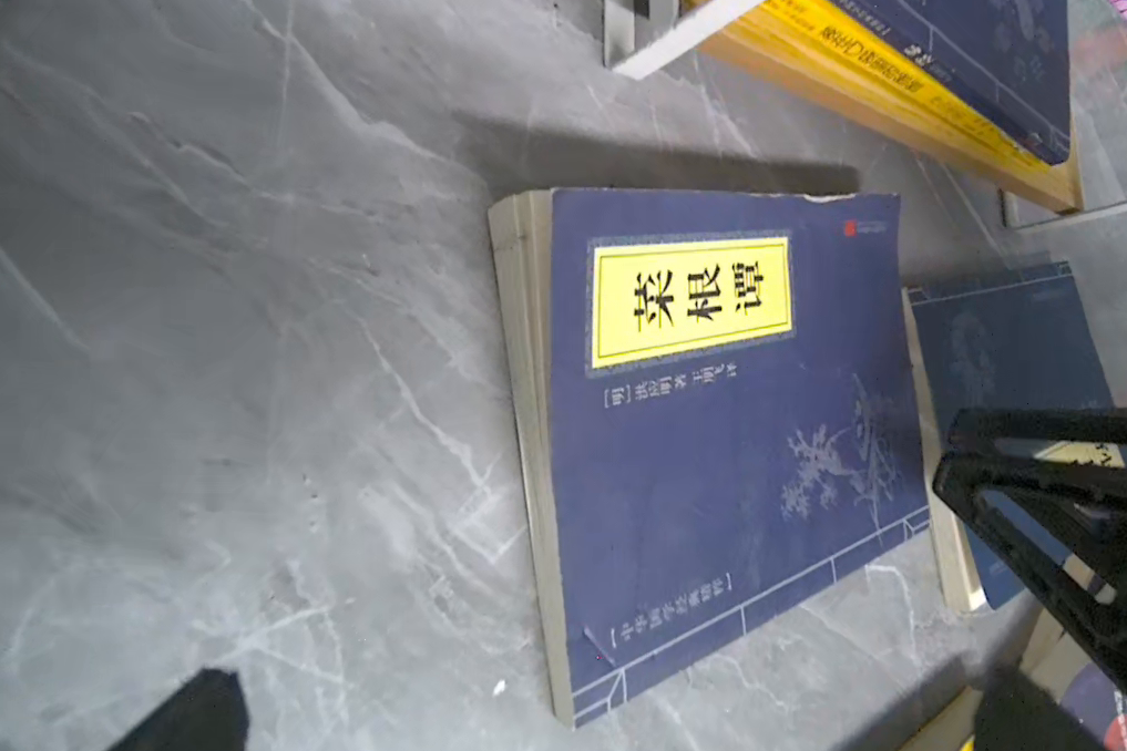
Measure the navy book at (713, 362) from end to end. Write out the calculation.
Real size: about 13.1 cm
Edges: (691, 191), (748, 631)
Size in the image = sqrt((748 - 691)^2 + (631 - 191)^2) = 444 px
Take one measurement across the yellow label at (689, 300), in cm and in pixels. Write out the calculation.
Real size: about 3.1 cm
Edges: (686, 242), (692, 350)
Size in the image = sqrt((692 - 686)^2 + (350 - 242)^2) = 108 px
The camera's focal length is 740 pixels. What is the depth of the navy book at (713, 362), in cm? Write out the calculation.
Distance = focal length * real size / size in the image = 740 * 13.1 / 444 = 21.8 cm
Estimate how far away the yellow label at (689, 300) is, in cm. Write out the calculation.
Distance = focal length * real size / size in the image = 740 * 3.1 / 108 = 21.2 cm
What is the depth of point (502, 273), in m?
0.206
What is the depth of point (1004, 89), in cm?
30.3
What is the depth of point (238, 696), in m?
0.092
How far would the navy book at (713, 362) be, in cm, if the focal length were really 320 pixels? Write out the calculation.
Distance = focal length * real size / size in the image = 320 * 13.1 / 444 = 9.4 cm
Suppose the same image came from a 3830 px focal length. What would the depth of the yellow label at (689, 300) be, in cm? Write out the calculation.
Distance = focal length * real size / size in the image = 3830 * 3.1 / 108 = 109.9 cm
